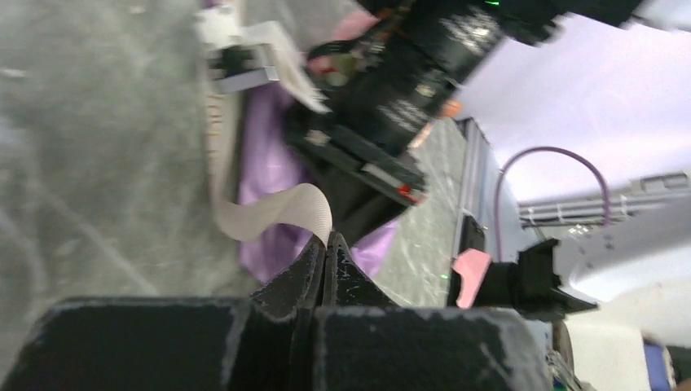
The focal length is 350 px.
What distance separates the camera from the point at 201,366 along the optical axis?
1.20 inches

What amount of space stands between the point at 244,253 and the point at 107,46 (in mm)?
145

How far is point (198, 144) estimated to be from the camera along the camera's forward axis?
228 mm

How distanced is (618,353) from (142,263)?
98.81 inches

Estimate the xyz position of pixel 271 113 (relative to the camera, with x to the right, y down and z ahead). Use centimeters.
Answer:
(-5.0, -5.7, 23.9)

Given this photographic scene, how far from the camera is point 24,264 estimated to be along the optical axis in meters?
0.157

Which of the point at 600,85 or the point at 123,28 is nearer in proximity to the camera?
the point at 123,28

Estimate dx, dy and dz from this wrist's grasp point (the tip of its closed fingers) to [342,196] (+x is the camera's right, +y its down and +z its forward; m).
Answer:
(0.005, -0.018, 0.102)

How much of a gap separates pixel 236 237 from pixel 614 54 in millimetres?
532

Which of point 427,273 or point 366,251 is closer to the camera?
point 366,251

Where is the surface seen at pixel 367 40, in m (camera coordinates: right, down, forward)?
(0.014, -0.092, 0.205)

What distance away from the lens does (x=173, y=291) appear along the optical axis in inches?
8.01

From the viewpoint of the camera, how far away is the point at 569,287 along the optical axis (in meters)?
0.369

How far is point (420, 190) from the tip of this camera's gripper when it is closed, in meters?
0.101

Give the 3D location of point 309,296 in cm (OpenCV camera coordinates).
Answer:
(-0.8, 2.3, 8.1)

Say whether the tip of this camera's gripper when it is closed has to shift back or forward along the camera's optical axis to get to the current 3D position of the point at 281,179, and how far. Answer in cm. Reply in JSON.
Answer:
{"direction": "forward", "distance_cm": 9.6}

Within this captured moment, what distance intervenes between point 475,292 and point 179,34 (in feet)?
1.433

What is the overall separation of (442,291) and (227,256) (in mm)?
313

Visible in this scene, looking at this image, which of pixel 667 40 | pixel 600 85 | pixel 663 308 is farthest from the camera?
pixel 663 308

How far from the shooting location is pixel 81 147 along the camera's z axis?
0.179 meters

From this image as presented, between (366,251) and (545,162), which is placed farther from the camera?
(545,162)

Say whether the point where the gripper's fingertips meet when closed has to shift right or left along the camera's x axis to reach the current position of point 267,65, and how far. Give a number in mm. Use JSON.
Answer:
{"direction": "left", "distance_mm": 36}

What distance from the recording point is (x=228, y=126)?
239 mm

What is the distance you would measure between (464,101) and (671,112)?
0.286m

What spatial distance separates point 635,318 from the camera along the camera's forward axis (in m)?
1.862

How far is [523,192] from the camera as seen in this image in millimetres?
749

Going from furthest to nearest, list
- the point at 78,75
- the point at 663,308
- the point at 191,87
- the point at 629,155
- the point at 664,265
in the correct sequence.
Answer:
the point at 663,308, the point at 629,155, the point at 664,265, the point at 191,87, the point at 78,75
